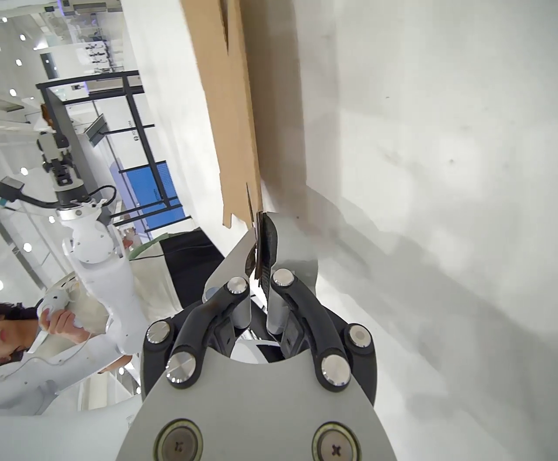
Measured from the camera, the spot at pixel (x=183, y=328) is 6.9 centimetres away.
Looking at the spot at pixel (x=494, y=226) and the spot at pixel (x=427, y=264), the one further back is the spot at pixel (x=427, y=264).
Seen from the camera, the spot at pixel (x=444, y=381) lies at a depth of 7.6 centimetres.
Seen from the camera, the spot at pixel (x=349, y=83) lies at a depth of 7.4 centimetres.
